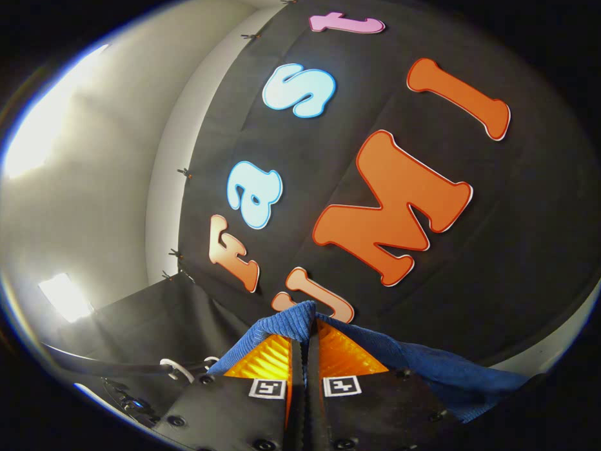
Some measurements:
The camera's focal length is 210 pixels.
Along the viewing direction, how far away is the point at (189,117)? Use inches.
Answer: Its depth is about 33.5 in.
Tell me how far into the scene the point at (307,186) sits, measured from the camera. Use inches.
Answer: 23.4 in.
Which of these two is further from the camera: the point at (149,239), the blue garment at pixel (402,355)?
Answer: The more distant is the point at (149,239).
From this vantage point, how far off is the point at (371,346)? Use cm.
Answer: It's roughly 12.6 cm from the lens.
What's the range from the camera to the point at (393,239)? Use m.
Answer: It's about 0.505 m away.
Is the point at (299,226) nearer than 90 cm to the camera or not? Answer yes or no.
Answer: yes
